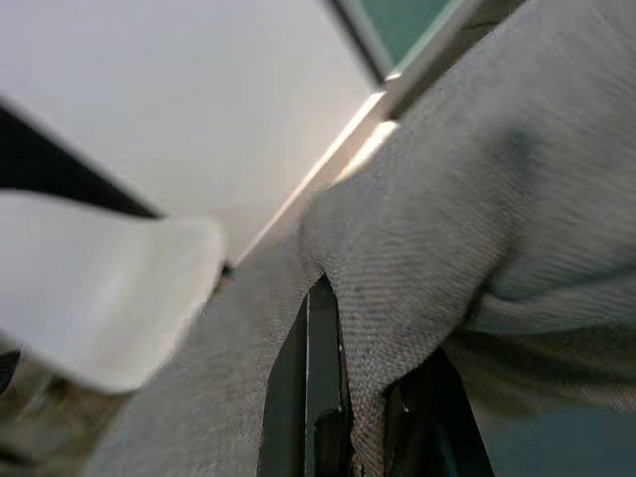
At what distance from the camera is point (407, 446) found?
2.52 inches

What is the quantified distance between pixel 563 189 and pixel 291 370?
0.174 ft

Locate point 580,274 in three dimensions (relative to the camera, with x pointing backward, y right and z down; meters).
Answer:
(-0.061, 0.040, 0.006)

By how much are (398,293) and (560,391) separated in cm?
4.3

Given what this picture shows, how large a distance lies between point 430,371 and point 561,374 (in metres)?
0.03

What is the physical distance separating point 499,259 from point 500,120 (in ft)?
0.07

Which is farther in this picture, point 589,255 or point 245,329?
point 245,329

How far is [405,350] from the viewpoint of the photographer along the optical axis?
2.58 inches

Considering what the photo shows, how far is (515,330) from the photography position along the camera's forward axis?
0.231 ft

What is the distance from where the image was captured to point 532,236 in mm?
63

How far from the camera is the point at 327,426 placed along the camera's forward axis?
0.211 feet

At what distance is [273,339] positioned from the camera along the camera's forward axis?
11.2 centimetres

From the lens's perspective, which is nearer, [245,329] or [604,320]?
[604,320]

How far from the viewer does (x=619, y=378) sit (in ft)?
0.24

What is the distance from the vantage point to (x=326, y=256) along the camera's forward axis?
8.6 cm

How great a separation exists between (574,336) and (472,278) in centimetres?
2.6

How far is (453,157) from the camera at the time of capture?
0.07 meters

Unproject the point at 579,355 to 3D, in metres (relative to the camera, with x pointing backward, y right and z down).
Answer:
(-0.074, 0.049, 0.023)

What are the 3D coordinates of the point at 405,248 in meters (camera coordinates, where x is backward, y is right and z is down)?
(-0.067, 0.015, 0.003)

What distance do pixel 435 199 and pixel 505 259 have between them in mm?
15
